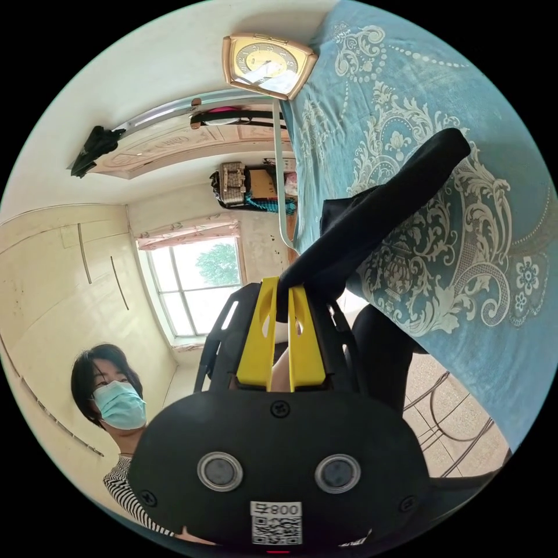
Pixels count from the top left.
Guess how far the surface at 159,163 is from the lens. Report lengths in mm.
1416 mm
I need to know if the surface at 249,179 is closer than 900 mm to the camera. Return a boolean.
False
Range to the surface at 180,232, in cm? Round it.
287 cm
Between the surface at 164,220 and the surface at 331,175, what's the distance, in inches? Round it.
142 in
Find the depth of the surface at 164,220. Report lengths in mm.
2758 mm
